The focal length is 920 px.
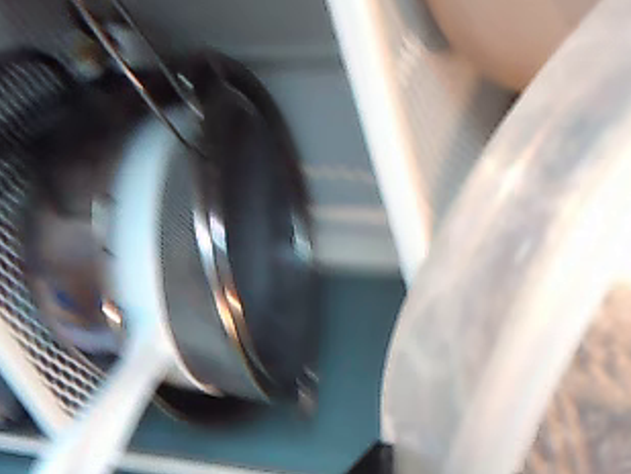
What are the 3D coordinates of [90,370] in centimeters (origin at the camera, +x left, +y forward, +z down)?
(17.4, 74.0, 10.5)

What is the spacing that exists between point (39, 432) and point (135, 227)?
258 mm

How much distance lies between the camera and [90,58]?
2.270ft

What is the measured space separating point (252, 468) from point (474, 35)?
40.1cm

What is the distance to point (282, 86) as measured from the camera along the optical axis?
2.478 feet

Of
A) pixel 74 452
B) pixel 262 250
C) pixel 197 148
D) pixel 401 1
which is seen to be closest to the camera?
pixel 401 1

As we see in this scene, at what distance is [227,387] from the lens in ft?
2.023

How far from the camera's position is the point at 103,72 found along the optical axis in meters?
0.659

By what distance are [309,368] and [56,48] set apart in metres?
0.300

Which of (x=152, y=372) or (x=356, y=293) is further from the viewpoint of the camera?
(x=356, y=293)

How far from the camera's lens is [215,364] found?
23.54 inches

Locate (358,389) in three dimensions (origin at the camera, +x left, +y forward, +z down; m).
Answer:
(-0.033, 0.714, 0.119)

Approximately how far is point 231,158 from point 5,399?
28.4cm

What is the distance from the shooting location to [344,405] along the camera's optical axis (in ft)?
2.312

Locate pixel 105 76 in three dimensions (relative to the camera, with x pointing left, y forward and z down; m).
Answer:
(0.141, 0.651, -0.108)

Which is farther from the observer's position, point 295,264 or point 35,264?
point 295,264

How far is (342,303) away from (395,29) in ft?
1.405

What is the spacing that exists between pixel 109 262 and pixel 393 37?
0.881 feet

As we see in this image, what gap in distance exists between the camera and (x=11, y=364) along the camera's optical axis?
0.681 metres

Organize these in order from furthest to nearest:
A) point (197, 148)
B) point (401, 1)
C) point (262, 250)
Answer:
point (262, 250)
point (197, 148)
point (401, 1)

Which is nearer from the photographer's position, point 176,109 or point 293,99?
point 176,109

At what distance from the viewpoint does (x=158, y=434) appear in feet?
2.359

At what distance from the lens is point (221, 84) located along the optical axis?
65.1 cm
